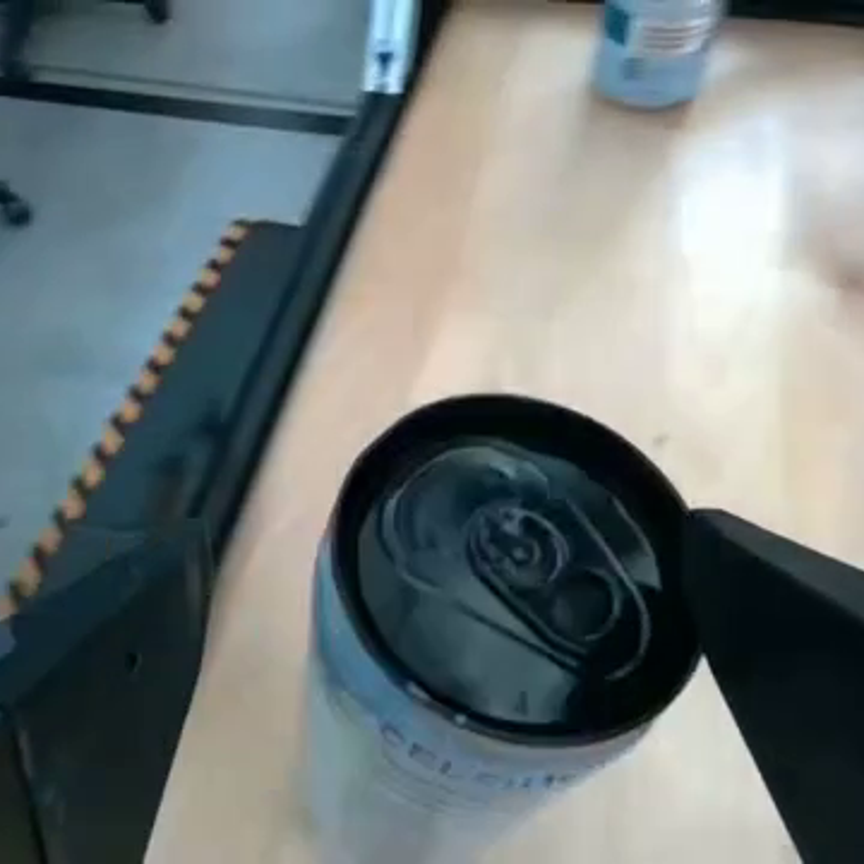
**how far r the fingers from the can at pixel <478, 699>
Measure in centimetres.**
1.9 centimetres

